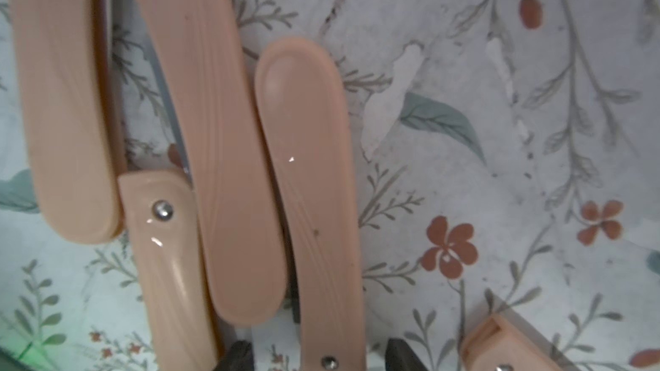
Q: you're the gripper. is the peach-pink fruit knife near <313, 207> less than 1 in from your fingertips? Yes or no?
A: no
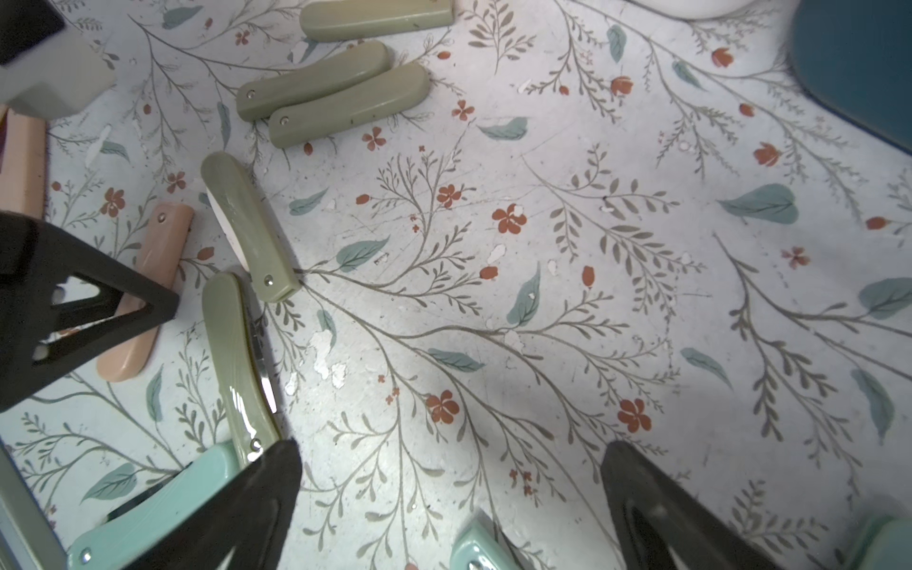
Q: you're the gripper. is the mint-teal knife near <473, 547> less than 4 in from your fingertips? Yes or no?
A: yes
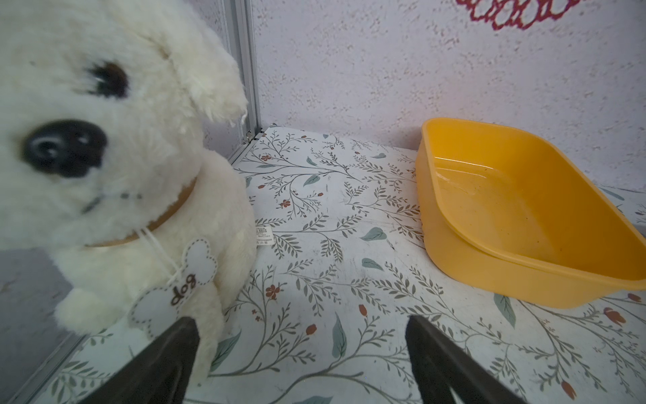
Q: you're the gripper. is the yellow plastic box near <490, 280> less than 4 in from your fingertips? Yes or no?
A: no
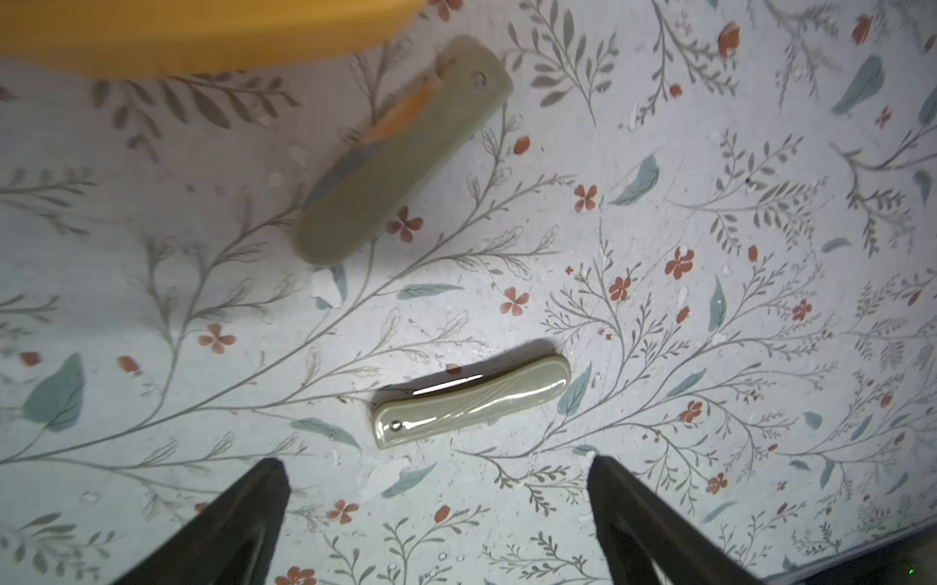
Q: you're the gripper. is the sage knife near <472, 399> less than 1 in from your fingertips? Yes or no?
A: no
